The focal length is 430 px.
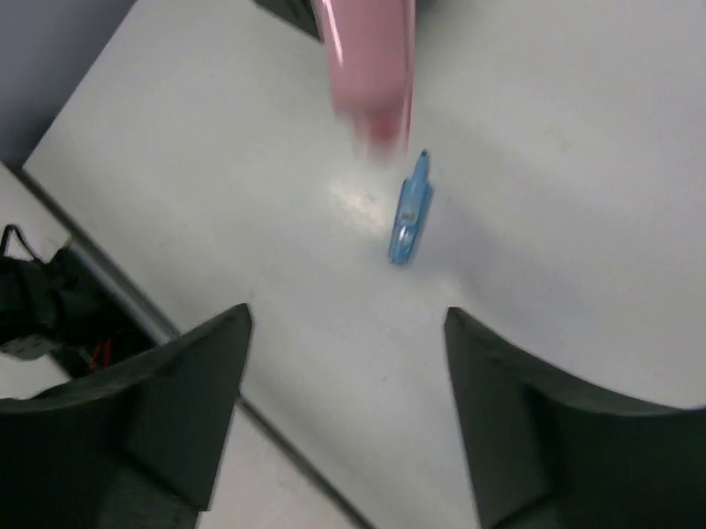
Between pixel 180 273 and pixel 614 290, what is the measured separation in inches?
17.11

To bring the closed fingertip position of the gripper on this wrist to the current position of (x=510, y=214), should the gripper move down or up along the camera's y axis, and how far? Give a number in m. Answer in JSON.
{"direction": "up", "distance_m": 0.062}

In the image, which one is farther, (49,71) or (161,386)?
(49,71)

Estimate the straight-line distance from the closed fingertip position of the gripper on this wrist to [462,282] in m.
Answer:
0.266

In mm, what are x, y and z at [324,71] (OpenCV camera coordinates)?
(-41, -207, 469)

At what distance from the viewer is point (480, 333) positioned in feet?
0.380

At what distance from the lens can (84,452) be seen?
2.48 inches

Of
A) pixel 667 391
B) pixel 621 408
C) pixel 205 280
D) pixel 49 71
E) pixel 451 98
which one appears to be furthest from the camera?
pixel 49 71

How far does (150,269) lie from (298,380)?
0.727ft

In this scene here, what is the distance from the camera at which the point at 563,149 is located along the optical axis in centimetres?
39.0

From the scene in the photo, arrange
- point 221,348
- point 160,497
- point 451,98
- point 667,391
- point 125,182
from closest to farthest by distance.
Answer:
point 160,497, point 221,348, point 667,391, point 451,98, point 125,182

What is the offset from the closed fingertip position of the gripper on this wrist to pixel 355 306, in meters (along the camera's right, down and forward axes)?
(-0.001, 0.025, 0.273)

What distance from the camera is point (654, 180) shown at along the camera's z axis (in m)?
0.366

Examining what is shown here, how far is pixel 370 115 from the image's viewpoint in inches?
4.30

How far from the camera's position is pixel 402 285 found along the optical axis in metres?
0.412

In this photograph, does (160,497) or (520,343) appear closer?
(160,497)

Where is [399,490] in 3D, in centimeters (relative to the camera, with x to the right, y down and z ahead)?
(3.3, 20.6, 38.6)

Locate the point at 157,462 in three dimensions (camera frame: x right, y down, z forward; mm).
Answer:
(-41, 40, 85)

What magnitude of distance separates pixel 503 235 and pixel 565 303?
79mm

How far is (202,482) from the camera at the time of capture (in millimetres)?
109

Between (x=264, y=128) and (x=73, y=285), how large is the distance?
0.290m

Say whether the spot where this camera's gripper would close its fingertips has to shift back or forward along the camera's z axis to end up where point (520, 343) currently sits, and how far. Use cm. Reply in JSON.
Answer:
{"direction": "forward", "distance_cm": 22.7}

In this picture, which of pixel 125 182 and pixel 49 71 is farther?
pixel 49 71

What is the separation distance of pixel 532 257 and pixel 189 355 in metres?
0.343

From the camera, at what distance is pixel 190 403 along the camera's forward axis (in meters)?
0.101

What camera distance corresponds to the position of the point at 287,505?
0.407 meters

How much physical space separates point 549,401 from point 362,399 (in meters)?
0.354
